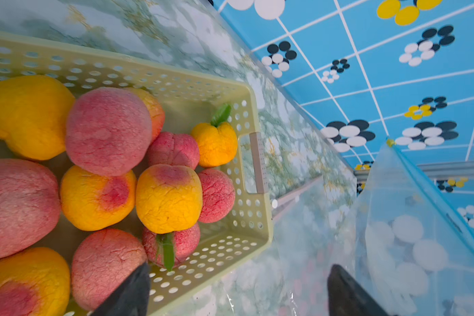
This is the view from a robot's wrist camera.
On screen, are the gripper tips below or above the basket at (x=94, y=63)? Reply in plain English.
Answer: The gripper tips appear below the basket at (x=94, y=63) in the picture.
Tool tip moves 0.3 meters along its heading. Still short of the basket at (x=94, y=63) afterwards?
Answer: no
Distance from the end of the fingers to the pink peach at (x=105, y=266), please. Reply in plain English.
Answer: The gap between the jaw tips and the pink peach at (x=105, y=266) is about 0.167 meters.
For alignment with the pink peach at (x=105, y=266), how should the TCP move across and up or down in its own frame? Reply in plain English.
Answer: To line the gripper up with the pink peach at (x=105, y=266) in its own frame, it should move 0.116 meters left and 0.094 meters down.
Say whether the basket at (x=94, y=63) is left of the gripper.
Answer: yes
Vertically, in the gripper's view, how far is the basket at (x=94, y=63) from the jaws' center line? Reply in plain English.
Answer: The up/down move of the end effector in its own frame that lines it up with the basket at (x=94, y=63) is 0.058 meters up.
